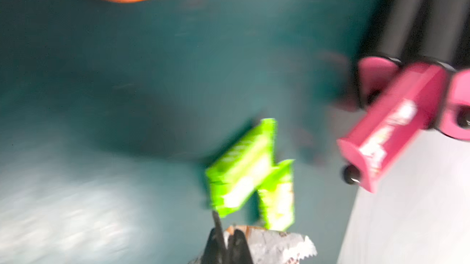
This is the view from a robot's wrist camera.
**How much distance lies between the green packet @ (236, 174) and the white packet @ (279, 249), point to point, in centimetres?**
9.7 centimetres

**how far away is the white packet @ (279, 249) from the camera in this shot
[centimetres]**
10.1 centimetres

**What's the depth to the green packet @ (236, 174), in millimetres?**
197 millimetres

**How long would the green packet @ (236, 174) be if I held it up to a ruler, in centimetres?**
7.6 centimetres

